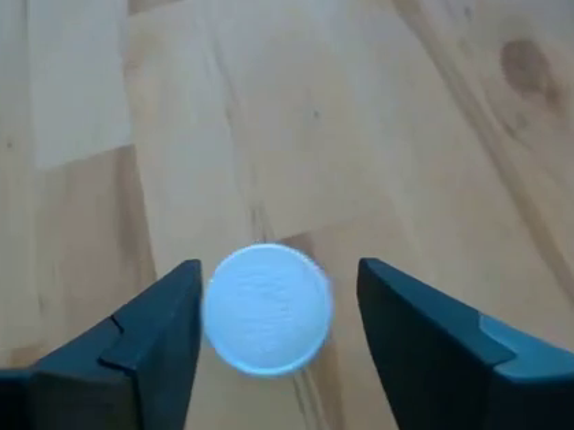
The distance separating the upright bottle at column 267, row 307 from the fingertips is 0.018 metres.
